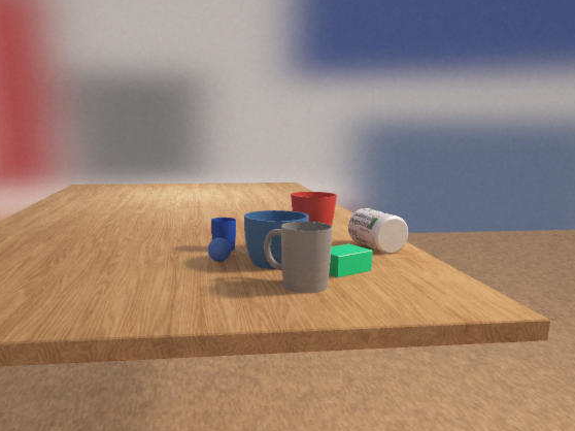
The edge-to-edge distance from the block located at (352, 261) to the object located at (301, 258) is 3.6 cm.
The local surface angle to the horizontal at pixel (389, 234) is 90°.
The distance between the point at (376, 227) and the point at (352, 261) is 15.5 cm.
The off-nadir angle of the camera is 80°.
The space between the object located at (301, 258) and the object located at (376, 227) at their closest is 20.9 cm.
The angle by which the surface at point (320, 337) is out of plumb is 0°.
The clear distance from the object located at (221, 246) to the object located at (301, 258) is 10.7 cm.
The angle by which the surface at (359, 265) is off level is 90°.
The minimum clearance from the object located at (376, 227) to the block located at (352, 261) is 8.4 cm.
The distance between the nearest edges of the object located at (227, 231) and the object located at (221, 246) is 4.8 cm.
